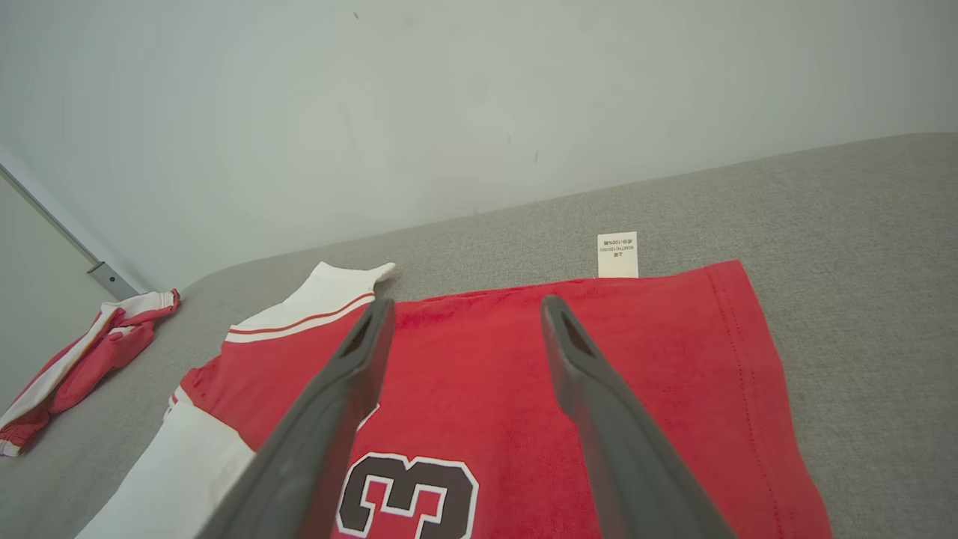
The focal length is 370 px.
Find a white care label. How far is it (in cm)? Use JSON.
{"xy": [617, 244], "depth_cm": 24.5}
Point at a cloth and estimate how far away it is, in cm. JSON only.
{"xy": [101, 352], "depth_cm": 39.8}
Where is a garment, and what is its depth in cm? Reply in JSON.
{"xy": [467, 466], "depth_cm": 18.5}
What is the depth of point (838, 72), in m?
0.390
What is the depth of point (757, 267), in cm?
22.8
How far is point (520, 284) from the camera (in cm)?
28.3
